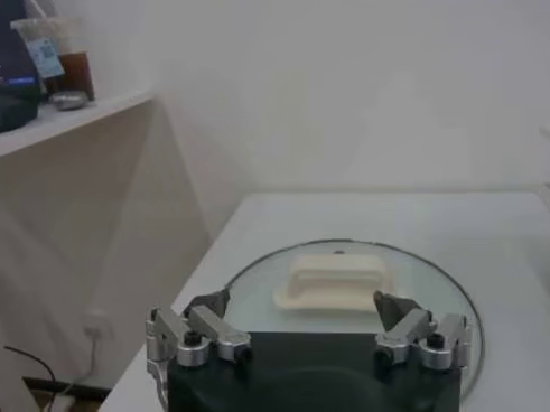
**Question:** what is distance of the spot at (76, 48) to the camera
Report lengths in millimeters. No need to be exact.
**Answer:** 595

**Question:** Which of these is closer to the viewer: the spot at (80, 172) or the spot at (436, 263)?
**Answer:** spot at (436, 263)

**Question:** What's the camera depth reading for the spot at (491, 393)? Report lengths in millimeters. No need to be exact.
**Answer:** 291

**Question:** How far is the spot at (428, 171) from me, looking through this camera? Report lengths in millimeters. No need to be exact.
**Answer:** 623

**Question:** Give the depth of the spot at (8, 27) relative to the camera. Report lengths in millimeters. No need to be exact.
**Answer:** 655

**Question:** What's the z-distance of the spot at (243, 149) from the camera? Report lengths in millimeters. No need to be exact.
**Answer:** 696

